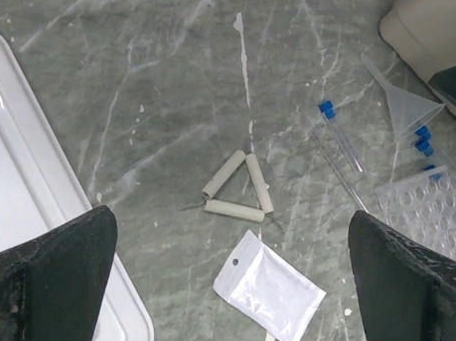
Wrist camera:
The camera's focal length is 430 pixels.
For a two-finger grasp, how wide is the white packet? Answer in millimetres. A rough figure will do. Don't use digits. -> Fifty-six millimetres.
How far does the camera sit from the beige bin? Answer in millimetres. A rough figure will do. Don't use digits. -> Four hundred eleven millimetres.
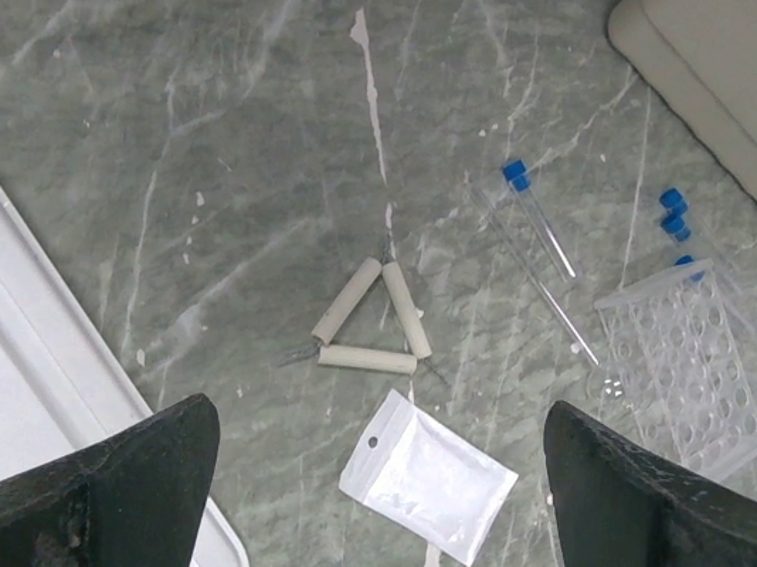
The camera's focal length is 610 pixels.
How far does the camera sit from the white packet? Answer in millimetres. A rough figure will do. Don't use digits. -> Three hundred thirty-five millimetres.
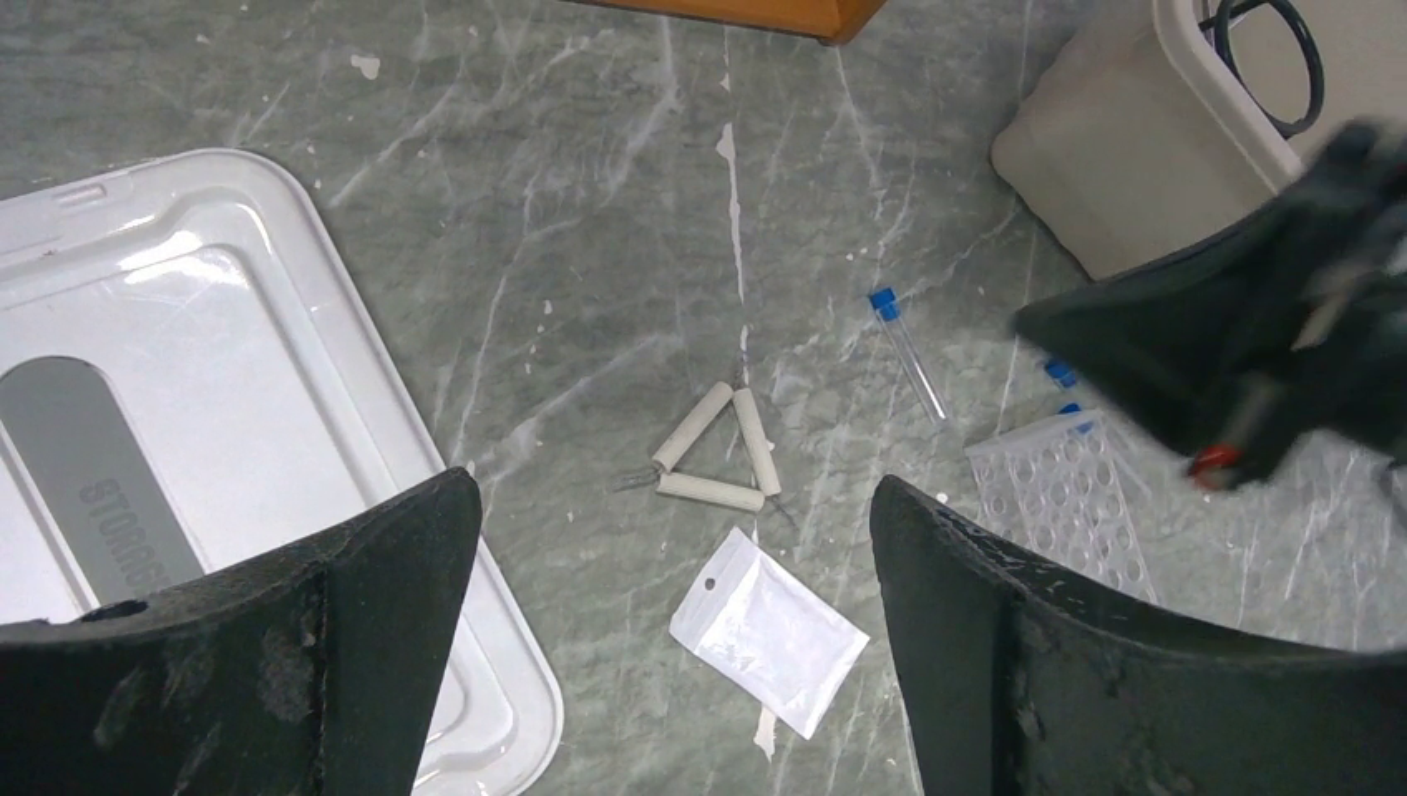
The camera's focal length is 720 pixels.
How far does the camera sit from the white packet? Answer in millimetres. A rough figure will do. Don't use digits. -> Three hundred forty-six millimetres.
